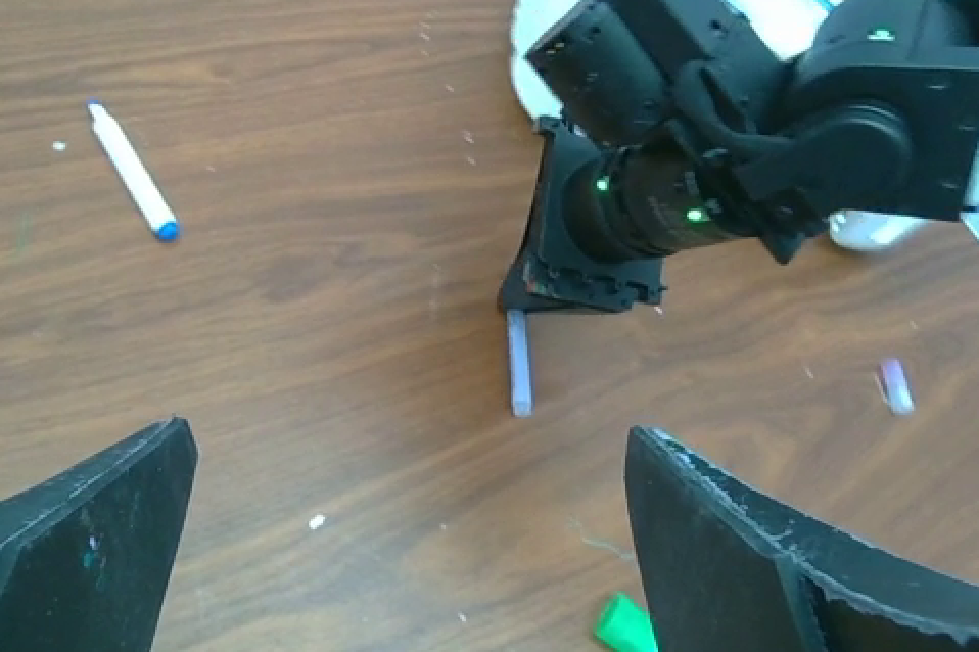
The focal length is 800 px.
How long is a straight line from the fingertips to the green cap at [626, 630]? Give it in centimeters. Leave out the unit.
31
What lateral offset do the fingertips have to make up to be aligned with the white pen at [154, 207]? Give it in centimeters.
left 16
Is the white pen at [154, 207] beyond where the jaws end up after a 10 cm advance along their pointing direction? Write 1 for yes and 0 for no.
1
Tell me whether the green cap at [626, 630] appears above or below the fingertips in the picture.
below
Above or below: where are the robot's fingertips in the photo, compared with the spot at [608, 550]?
above
